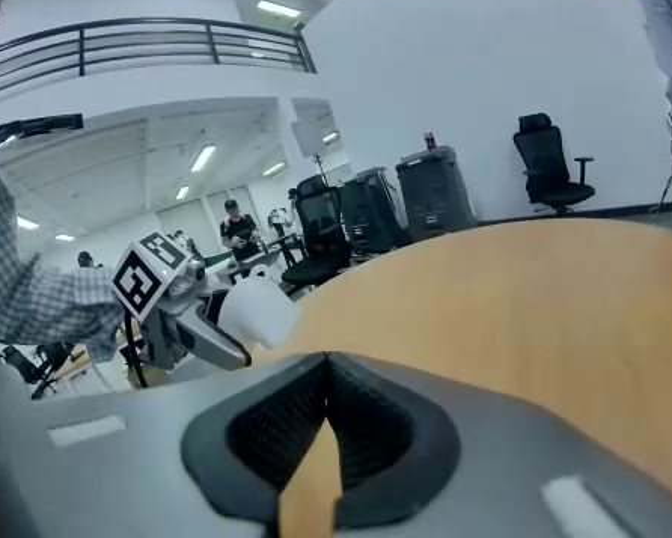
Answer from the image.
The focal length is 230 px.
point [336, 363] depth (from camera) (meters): 0.10
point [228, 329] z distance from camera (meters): 0.23
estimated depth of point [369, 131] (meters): 2.38
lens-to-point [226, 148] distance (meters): 3.34
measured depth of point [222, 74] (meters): 1.64
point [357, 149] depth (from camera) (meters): 2.59
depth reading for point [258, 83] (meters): 1.91
